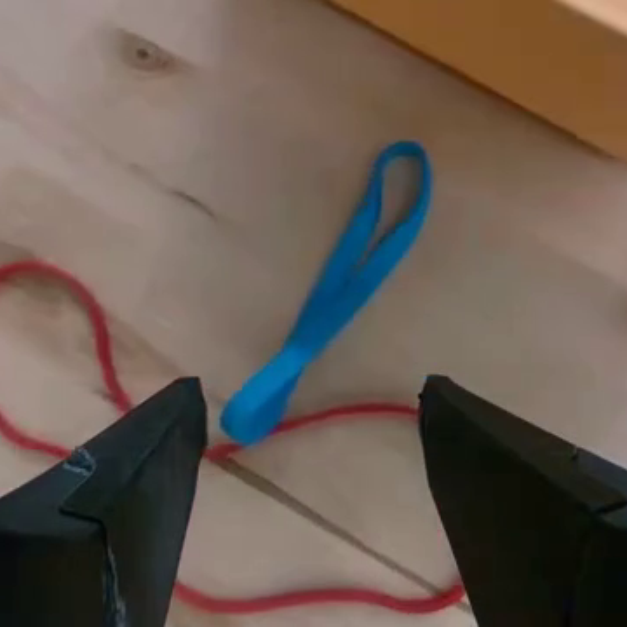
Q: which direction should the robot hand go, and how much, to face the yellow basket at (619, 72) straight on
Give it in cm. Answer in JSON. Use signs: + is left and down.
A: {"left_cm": -4.6, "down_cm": -5.9}
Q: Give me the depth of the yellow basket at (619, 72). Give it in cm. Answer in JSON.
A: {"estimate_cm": 9.0}
